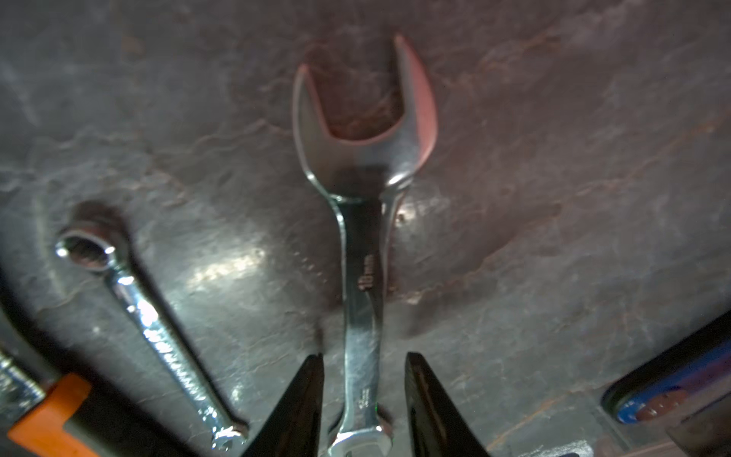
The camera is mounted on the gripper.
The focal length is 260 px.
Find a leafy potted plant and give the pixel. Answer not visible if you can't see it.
not visible
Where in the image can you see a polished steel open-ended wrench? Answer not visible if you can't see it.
362,277
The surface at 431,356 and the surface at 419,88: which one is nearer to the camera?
The surface at 419,88
